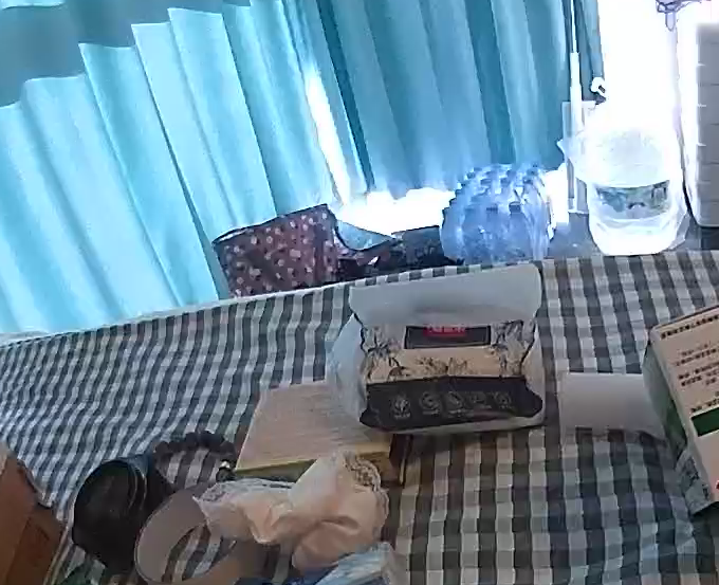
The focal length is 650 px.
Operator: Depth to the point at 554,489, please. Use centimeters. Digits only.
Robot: 31.9
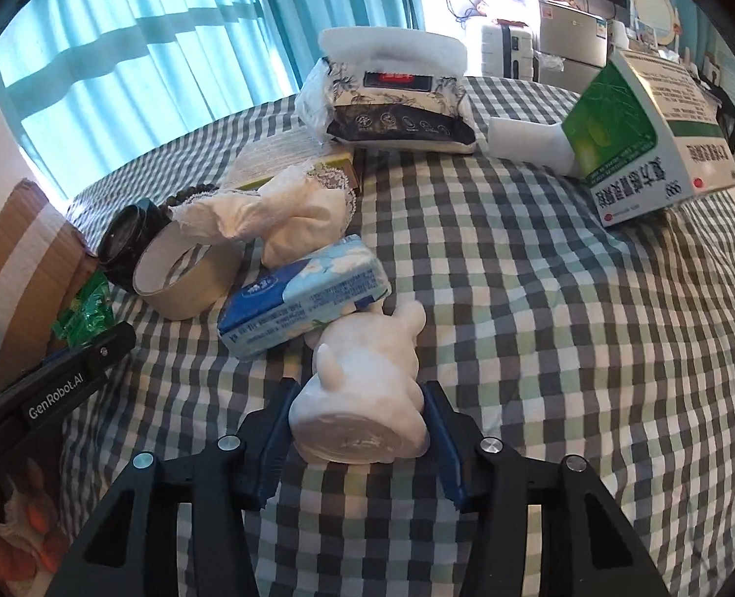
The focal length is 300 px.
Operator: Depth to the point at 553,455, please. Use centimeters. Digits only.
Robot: 9.1
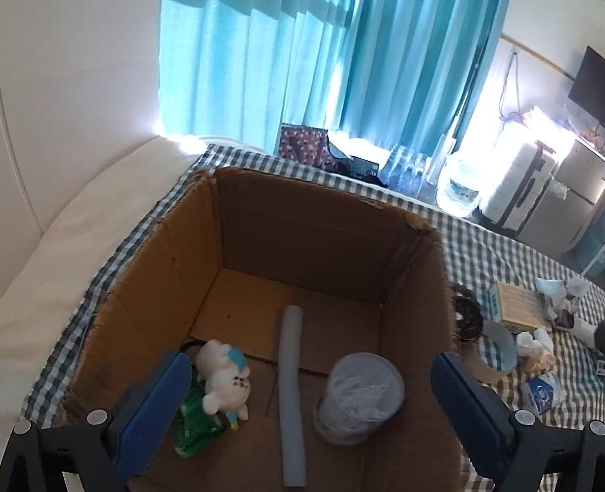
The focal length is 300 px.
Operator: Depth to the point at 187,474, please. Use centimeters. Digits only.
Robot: 19.6
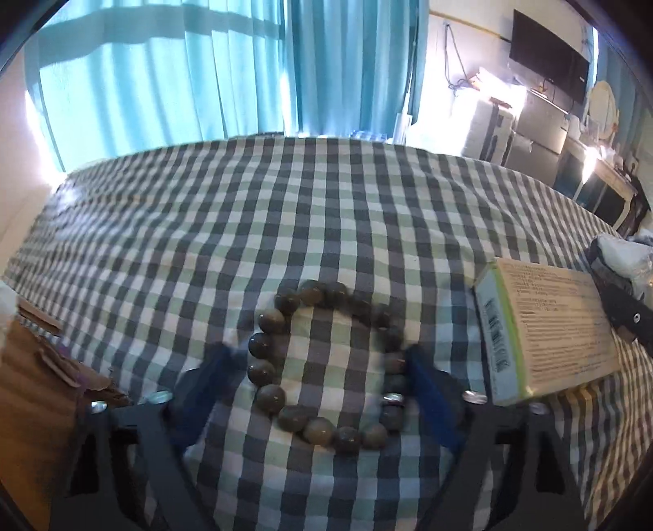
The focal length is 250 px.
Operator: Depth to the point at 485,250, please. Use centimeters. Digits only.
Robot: 14.0
